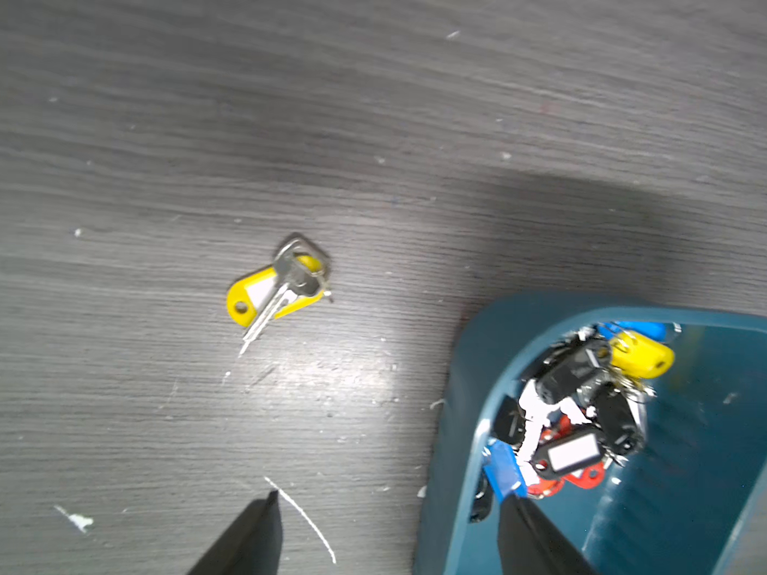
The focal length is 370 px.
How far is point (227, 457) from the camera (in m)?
0.198
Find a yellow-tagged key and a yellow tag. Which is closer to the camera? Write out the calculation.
Yellow-tagged key: at (644, 359), depth: about 21.4 cm
Yellow tag: at (248, 293), depth: about 17.2 cm
Compare the depths: 17.2 < 21.4
Answer: yellow tag
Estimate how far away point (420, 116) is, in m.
0.163
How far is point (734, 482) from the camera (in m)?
0.191
